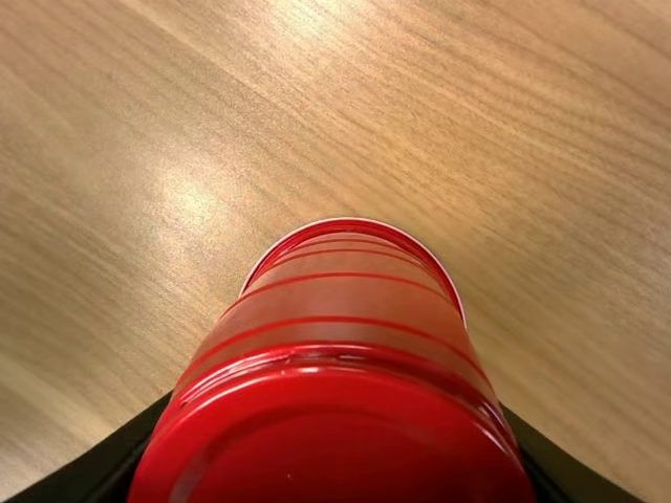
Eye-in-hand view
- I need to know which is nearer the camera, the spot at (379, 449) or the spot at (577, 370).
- The spot at (379, 449)
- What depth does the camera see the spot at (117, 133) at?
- About 16.8 cm
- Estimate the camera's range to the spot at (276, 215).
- About 16.7 cm
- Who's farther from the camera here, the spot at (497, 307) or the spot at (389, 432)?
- The spot at (497, 307)
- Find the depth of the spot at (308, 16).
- About 16.0 cm
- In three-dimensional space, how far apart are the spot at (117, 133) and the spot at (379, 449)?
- About 16.5 cm
